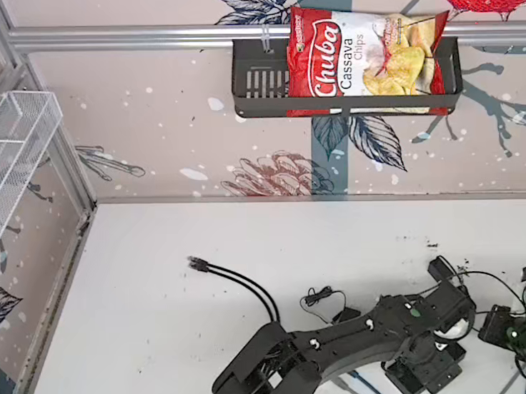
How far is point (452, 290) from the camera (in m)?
0.777
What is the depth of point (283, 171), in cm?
124.7
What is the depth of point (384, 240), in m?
1.174
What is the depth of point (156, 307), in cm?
105.8
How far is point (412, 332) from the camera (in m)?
0.692
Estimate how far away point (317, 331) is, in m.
0.626
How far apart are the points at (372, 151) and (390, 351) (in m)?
0.634
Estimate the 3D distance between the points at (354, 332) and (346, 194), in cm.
69.1
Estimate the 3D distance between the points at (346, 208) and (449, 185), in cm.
25.8
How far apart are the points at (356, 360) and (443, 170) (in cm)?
72.5
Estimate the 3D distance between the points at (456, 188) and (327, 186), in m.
0.320
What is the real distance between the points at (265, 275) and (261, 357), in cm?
52.0
